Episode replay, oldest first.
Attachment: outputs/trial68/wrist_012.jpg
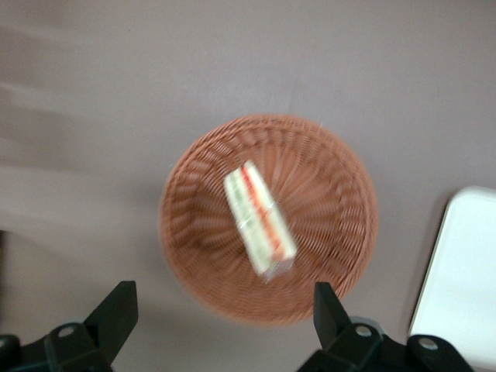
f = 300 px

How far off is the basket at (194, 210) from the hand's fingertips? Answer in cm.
29

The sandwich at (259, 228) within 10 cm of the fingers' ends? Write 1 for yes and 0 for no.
0

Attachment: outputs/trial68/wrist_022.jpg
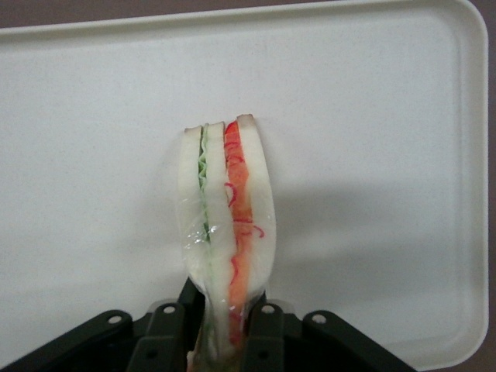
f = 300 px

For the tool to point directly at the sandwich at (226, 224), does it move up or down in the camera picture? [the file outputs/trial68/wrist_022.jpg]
up

